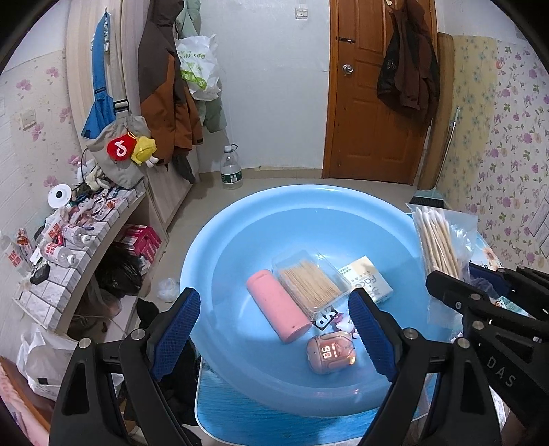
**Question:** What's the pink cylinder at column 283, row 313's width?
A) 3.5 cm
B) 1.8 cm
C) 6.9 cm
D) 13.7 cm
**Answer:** A

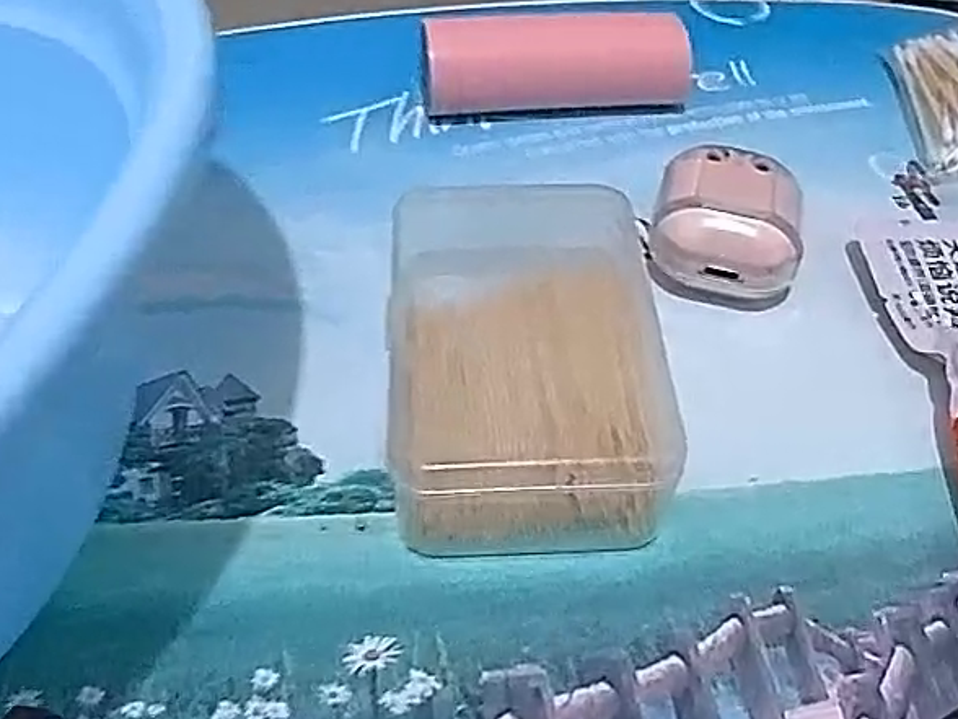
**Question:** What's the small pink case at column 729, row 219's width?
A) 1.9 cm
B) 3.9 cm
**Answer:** B

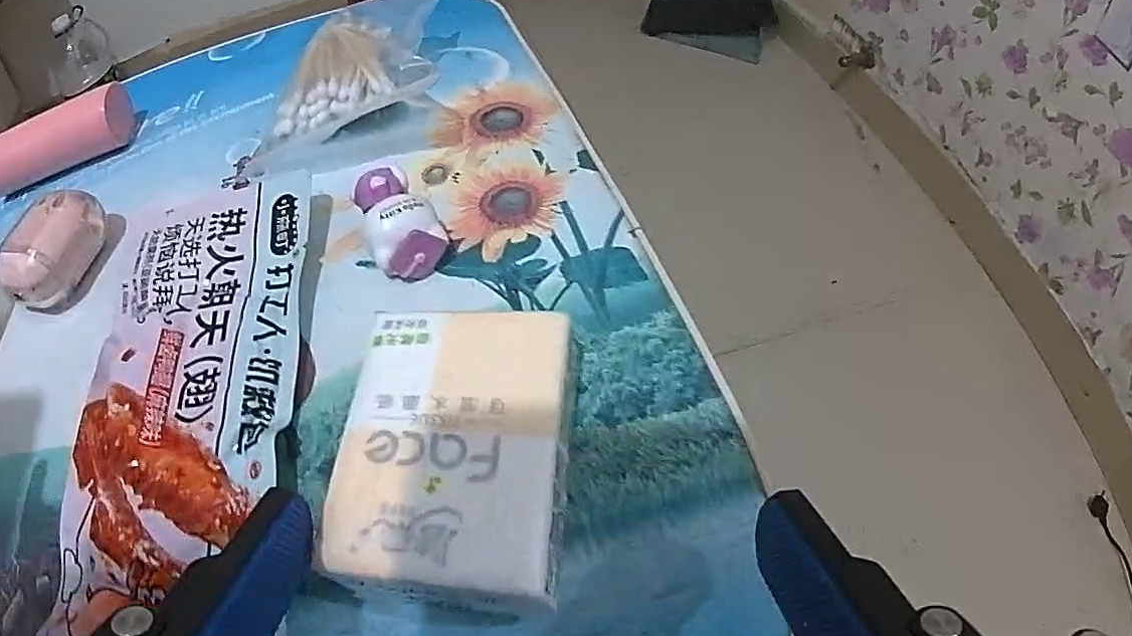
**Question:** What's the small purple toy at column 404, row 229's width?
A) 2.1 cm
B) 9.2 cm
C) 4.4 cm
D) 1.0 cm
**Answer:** A

